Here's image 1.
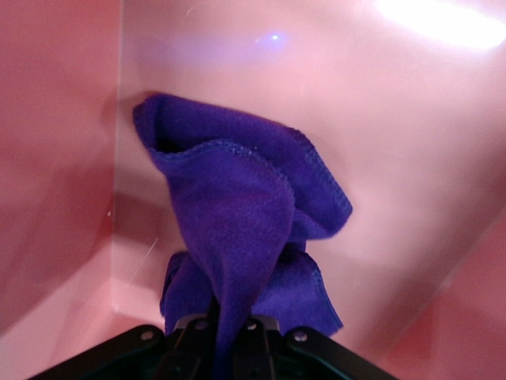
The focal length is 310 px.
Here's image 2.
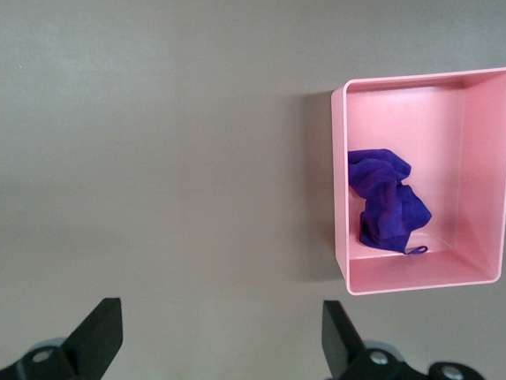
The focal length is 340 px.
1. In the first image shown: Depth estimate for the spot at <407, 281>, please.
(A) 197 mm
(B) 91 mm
A
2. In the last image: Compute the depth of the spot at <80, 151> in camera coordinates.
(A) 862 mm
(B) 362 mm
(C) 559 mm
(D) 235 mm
C
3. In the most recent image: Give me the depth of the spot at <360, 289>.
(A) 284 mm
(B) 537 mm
B
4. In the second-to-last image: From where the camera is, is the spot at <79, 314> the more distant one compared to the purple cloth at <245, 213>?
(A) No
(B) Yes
B
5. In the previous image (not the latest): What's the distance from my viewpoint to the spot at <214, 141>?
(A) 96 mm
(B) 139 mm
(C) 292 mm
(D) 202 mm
B
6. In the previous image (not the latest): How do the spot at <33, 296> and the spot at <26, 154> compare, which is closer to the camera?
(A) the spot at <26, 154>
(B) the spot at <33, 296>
A
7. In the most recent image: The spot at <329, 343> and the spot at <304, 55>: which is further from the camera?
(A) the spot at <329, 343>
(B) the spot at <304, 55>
B
